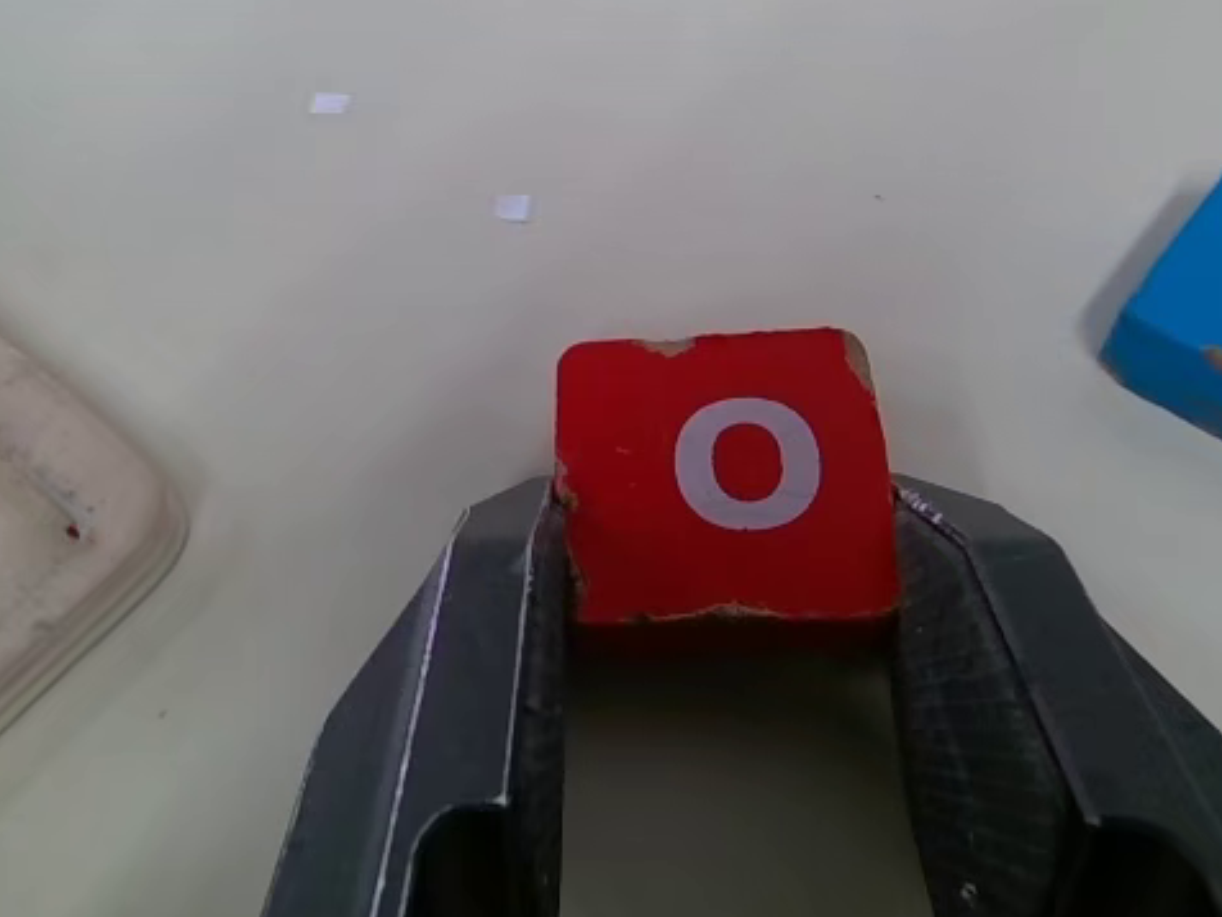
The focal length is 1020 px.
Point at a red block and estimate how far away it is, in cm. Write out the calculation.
Pixel: (730, 473)
Edge pixels: (563, 491), (886, 471)
Span in the image = √((886 - 563)² + (491 - 471)²) = 324 px
Physical span ≈ 3.0 cm
Depth = focal length · physical span / span in the image = 1020 · 3.0 / 324 = 9.4 cm
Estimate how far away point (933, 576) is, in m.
0.082
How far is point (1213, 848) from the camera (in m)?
0.058
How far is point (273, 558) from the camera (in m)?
0.108
